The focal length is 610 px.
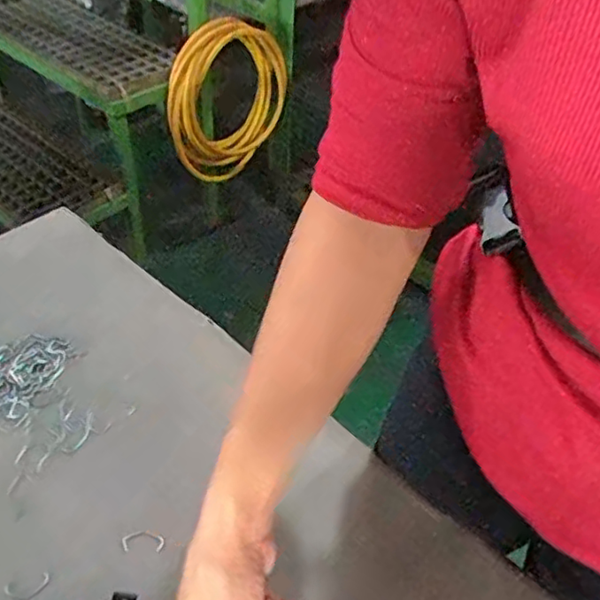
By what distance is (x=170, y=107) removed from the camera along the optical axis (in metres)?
1.475

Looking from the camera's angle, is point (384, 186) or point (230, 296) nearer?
point (384, 186)

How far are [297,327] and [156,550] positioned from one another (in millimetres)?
276

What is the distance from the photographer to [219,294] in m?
2.001

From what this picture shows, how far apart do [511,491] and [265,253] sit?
172.3cm

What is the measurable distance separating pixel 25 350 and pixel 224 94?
128.0cm

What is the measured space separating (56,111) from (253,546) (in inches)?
74.97

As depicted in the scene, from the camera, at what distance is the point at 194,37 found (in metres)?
1.445

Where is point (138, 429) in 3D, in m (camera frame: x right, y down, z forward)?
(-0.160, 0.128, 0.606)

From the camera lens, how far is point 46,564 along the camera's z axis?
501mm

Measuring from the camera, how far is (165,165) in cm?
165.6

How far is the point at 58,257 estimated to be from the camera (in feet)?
2.637

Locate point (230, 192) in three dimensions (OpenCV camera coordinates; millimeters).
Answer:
(-218, -338, 1904)

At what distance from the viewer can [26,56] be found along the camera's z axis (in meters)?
1.490

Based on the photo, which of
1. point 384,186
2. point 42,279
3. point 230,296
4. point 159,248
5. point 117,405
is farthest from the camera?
point 230,296

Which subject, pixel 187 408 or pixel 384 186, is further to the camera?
pixel 187 408

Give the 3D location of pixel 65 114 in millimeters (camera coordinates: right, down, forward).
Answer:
(-758, -600, 1943)

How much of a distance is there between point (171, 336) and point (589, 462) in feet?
1.572

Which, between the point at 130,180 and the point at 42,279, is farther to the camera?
the point at 130,180

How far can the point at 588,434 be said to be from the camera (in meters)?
0.311

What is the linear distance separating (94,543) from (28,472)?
0.102 meters

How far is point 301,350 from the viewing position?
0.363 meters

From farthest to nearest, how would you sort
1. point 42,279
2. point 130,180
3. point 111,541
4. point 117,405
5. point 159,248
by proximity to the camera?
1. point 159,248
2. point 130,180
3. point 42,279
4. point 117,405
5. point 111,541
